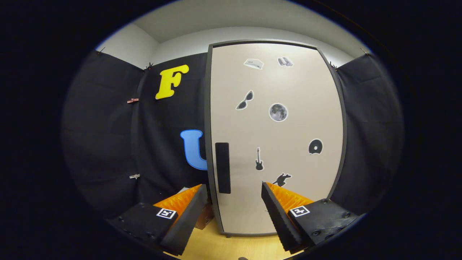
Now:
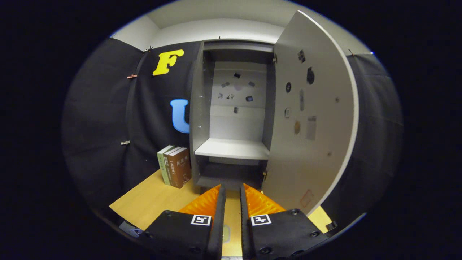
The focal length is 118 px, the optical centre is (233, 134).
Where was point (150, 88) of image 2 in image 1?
[155, 115]
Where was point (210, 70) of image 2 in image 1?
hidden
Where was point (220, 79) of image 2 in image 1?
hidden
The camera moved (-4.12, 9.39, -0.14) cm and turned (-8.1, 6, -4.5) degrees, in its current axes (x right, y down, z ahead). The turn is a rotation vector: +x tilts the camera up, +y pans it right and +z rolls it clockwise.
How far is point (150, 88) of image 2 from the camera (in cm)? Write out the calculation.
Same point in image 1: (155, 115)
Lens distortion: too large to triangulate
Depth by eye ≈ 75.4 cm
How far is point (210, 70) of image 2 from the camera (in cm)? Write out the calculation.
Same point in image 1: hidden, so can't triangulate
Depth by eye ≈ 58.8 cm
